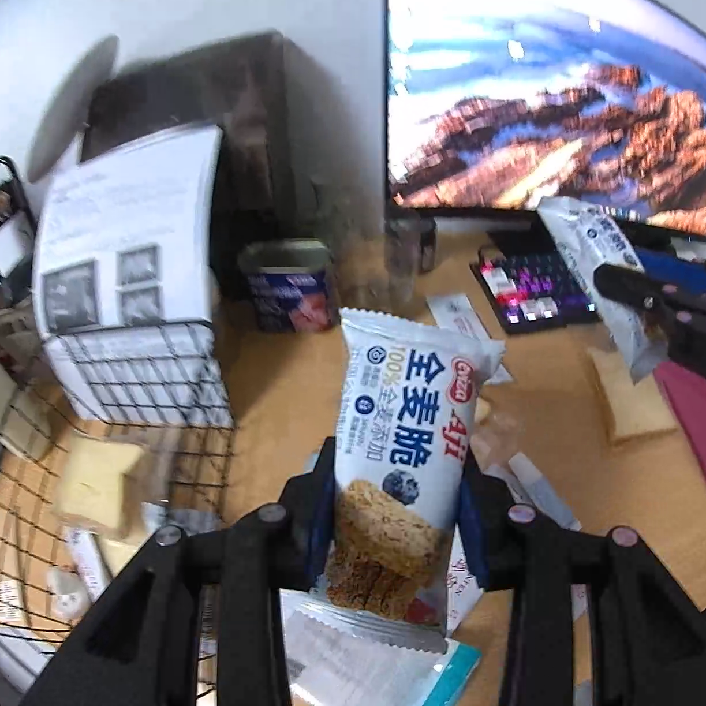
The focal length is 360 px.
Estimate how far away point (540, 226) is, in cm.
52.8
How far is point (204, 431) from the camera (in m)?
0.296
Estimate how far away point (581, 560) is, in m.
0.061
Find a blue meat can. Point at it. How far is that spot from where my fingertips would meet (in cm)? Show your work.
Where the fingertips would meet: pixel (391, 441), depth ≈ 13.1 cm
Blue meat can: pixel (288, 274), depth ≈ 32.5 cm
Ahead = object depth - fingertip depth = 32.5 - 13.1 = 19.4 cm
Right of the fingertips ≈ -9.9 cm
Down from the fingertips ≈ -10.6 cm
Straight-line distance = sqrt(ahead^2 + right^2 + down^2) = sqrt(19.4^2 + (-9.9)^2 + (-10.6)^2) = 24.2 cm
